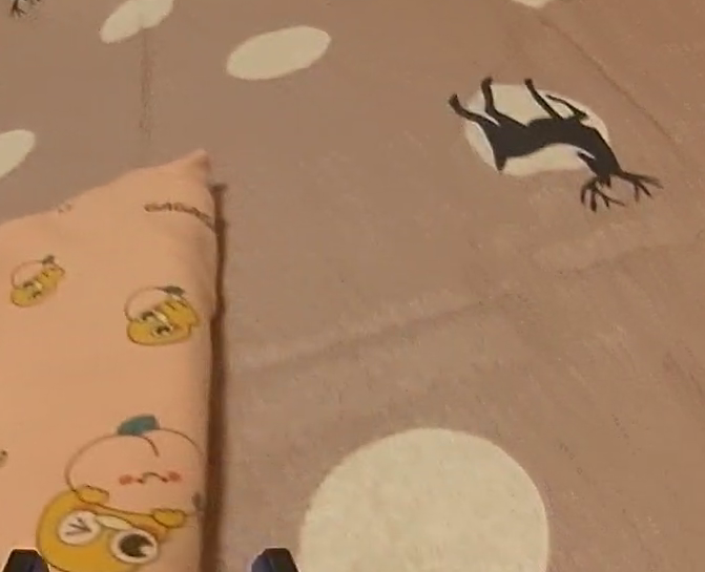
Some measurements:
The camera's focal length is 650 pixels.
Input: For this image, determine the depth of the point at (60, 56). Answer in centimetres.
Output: 48.6 cm.
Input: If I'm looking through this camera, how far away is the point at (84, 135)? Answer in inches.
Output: 14.5 in.
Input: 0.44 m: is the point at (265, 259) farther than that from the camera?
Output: Nope.
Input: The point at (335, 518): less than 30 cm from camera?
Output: Yep.
